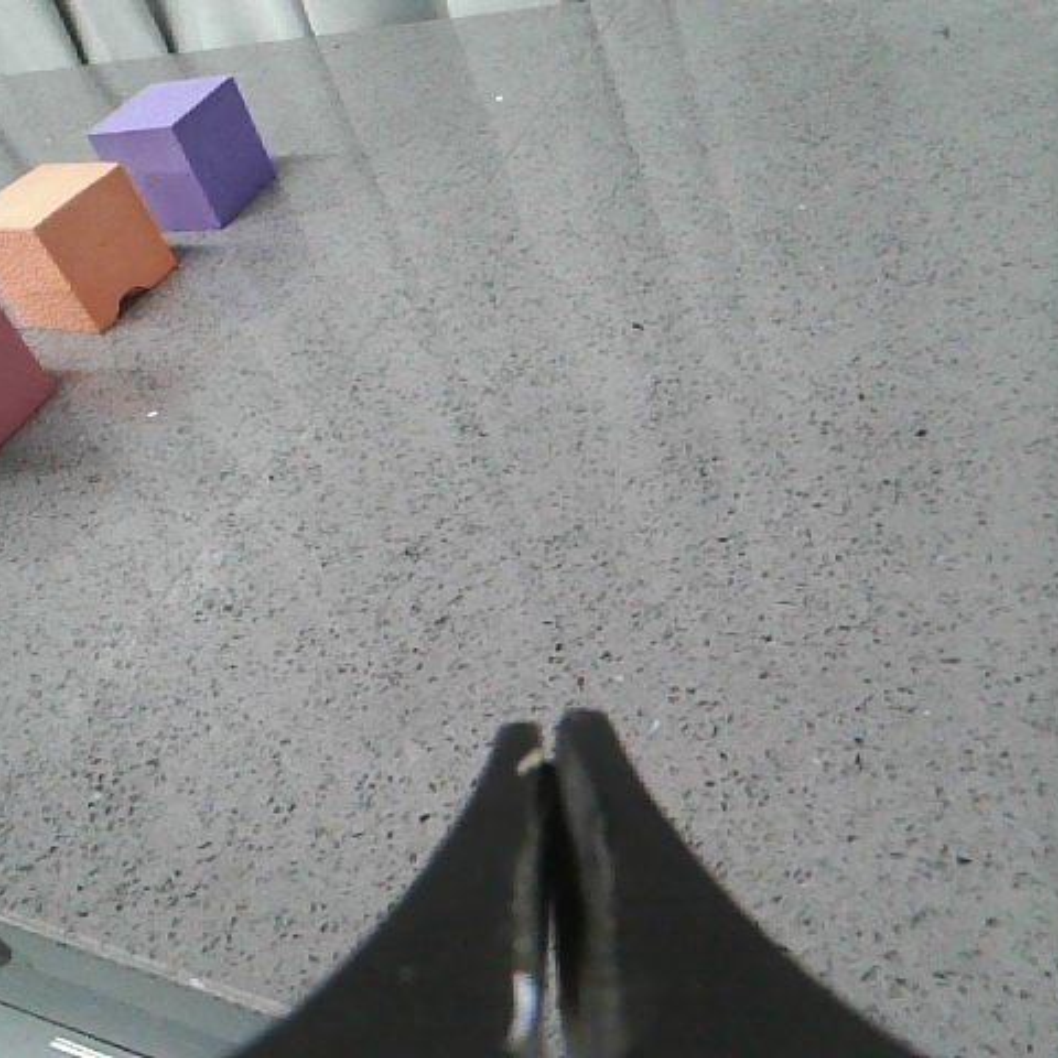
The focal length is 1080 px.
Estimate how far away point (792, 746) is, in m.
0.275
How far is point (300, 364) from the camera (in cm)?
47.0
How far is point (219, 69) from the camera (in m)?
0.801
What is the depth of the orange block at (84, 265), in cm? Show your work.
True span ≈ 8.0 cm
Opposite edges: (25, 177), (118, 316)
Span in the image = √((118 - 25)² + (316 - 177)²) = 167 px
Depth = focal length × true span / span in the image = 1080 × 8.0 / 167 = 51.7 cm
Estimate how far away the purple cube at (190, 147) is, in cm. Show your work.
True span ≈ 8.0 cm
Opposite edges: (144, 90), (239, 208)
Span in the image = √((239 - 144)² + (208 - 90)²) = 151 px
Depth = focal length × true span / span in the image = 1080 × 8.0 / 151 = 57.2 cm
